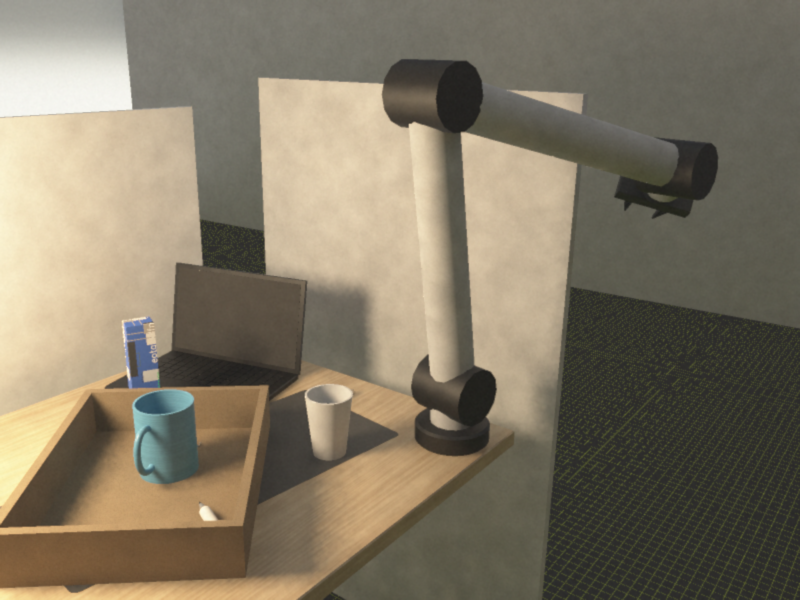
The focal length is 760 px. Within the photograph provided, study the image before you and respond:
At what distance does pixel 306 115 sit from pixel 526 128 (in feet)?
2.127

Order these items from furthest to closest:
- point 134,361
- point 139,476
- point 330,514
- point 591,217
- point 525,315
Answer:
1. point 591,217
2. point 525,315
3. point 134,361
4. point 139,476
5. point 330,514

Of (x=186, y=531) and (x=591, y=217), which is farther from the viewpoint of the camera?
(x=591, y=217)

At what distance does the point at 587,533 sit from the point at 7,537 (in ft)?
5.576

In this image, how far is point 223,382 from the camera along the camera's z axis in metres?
1.444

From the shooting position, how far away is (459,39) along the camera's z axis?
14.768 feet

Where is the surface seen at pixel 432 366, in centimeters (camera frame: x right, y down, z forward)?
(5.2, 10.6, 121.3)

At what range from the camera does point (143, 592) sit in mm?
906

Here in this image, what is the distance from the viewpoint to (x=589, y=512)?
2.302 meters

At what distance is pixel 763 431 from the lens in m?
2.817

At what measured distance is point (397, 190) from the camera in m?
1.510

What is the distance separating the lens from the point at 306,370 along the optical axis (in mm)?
1538

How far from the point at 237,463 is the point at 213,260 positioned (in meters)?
3.908

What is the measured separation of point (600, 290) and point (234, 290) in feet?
10.712

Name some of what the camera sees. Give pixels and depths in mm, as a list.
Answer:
- mug (165, 436): 1102 mm
- cup (329, 419): 1171 mm

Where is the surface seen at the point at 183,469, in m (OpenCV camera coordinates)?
(-0.323, 0.253, 1.131)

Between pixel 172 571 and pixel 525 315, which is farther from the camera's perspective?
pixel 525 315

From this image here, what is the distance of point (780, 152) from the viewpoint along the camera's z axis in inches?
147.11
